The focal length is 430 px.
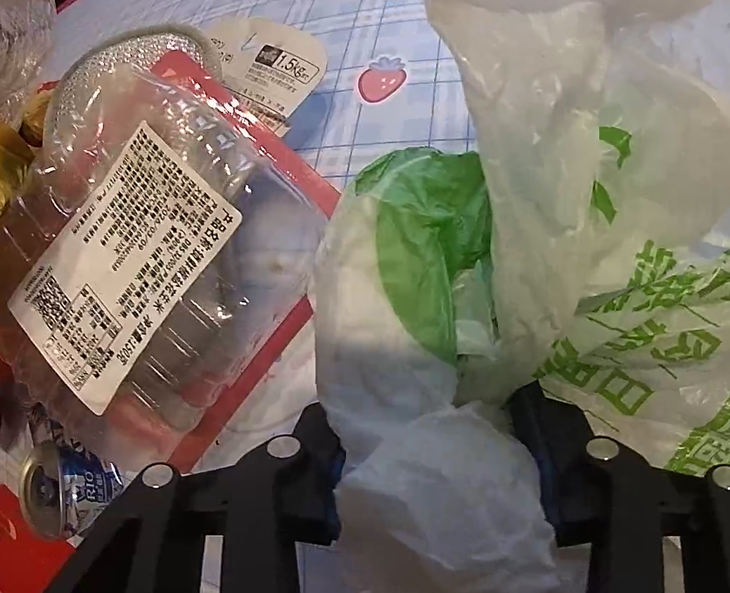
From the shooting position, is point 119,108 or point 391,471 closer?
point 391,471

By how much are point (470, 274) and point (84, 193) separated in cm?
12.8

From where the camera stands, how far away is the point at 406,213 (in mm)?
91

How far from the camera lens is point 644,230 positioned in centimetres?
10.0

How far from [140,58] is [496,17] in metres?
0.16

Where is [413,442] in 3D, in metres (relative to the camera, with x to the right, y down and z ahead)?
(0.009, 0.029, 0.083)

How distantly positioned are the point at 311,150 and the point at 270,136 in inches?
1.35

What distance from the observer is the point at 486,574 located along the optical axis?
69 mm

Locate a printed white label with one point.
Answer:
[125,267]

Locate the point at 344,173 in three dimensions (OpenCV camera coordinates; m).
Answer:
(-0.010, -0.054, 0.186)

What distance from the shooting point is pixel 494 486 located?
75mm

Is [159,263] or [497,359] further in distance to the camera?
[159,263]

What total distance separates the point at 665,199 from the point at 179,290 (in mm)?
143

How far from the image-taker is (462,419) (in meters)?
0.09

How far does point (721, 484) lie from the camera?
5.6cm

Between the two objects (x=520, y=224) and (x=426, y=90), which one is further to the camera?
(x=426, y=90)

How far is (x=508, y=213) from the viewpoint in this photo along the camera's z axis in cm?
8.4

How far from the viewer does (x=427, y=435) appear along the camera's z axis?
0.08m
